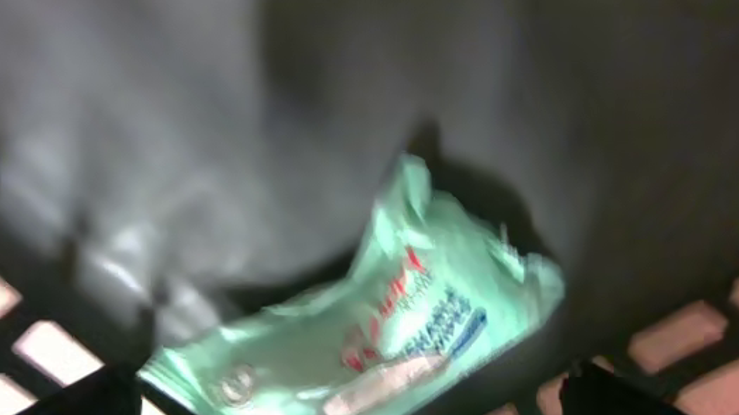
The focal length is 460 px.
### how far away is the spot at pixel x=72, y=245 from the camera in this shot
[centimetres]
14.9 cm

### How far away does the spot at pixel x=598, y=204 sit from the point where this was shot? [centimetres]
15.6 cm

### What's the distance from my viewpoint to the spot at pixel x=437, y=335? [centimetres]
13.1 cm

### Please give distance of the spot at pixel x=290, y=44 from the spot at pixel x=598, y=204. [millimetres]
112 mm

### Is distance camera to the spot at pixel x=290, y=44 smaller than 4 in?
No

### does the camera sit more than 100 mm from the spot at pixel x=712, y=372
Yes

